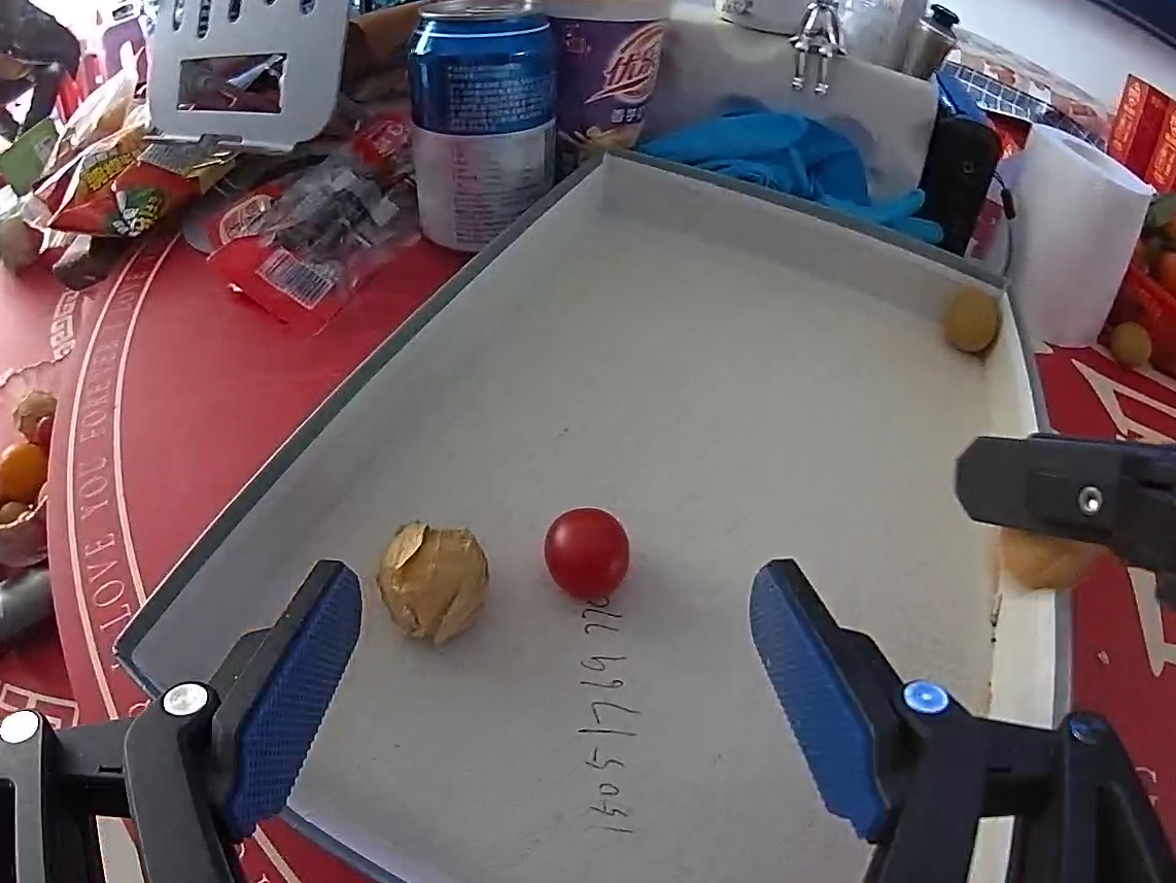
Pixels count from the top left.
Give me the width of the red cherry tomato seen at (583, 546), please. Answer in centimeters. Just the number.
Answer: 2.2
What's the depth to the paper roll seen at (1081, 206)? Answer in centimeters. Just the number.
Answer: 21.3
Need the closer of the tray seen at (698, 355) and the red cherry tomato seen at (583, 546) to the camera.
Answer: red cherry tomato
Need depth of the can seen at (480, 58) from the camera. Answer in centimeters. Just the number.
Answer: 21.9
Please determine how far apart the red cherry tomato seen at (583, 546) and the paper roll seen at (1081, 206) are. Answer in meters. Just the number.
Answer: 0.285
